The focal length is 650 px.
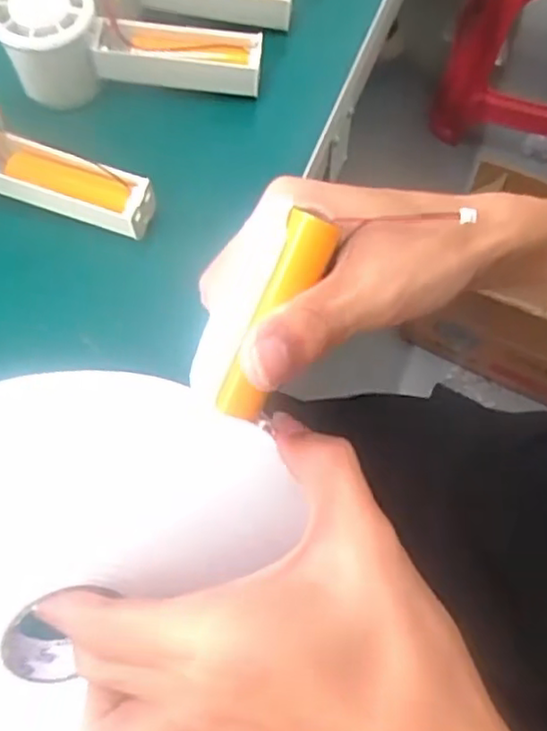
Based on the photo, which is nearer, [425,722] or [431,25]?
[425,722]

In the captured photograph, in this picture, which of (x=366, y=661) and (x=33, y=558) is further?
(x=33, y=558)

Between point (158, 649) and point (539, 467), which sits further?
point (539, 467)

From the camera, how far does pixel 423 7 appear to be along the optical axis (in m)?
1.15

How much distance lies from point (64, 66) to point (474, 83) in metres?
0.91

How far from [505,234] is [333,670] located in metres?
0.16

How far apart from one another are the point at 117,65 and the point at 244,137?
0.290ft

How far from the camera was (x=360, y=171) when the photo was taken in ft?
4.02

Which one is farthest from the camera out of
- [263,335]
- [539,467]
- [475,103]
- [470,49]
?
[475,103]

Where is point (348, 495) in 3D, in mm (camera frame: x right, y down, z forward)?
(25, 40, 215)

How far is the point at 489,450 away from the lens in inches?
15.72

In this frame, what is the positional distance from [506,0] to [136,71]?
78.2 centimetres

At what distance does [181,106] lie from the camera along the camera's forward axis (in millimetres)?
393

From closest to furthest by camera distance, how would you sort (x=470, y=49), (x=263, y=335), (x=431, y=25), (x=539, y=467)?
(x=263, y=335)
(x=539, y=467)
(x=470, y=49)
(x=431, y=25)

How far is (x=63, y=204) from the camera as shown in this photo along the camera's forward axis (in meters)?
0.35

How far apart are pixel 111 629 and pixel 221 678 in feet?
0.12

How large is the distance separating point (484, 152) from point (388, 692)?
120.3 cm

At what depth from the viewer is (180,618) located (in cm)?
20.4

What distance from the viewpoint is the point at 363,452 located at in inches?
15.98

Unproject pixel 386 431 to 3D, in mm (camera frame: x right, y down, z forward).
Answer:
(70, 38, 407)

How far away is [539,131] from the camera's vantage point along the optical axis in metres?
1.11

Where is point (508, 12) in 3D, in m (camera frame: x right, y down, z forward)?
(0.365, -0.547, 0.927)

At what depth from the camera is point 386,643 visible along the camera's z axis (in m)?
0.20
